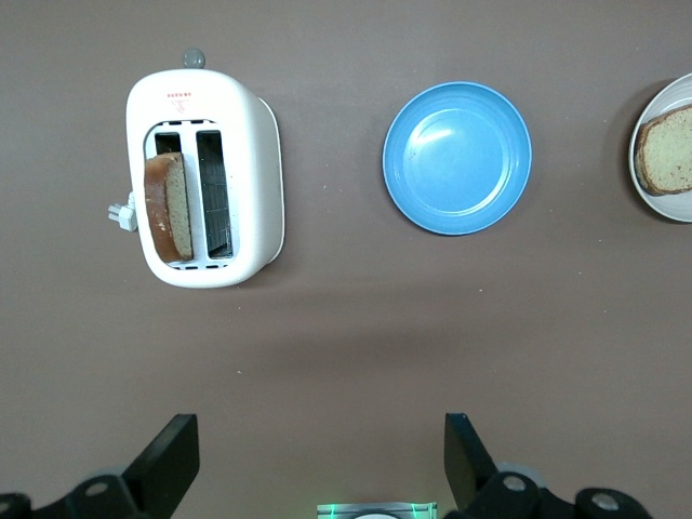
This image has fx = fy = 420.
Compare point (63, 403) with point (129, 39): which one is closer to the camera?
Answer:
point (129, 39)
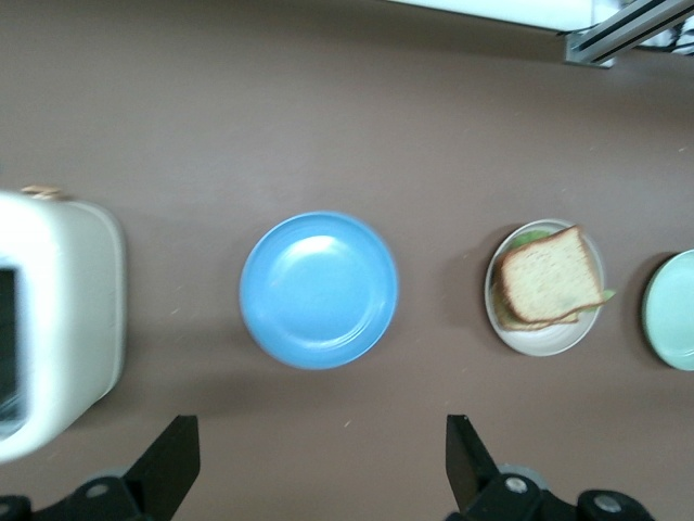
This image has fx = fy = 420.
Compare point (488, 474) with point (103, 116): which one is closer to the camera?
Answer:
point (488, 474)
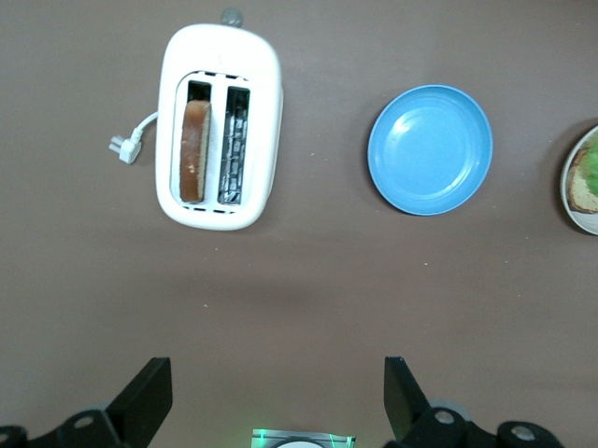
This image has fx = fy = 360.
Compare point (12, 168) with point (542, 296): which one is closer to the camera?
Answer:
point (12, 168)
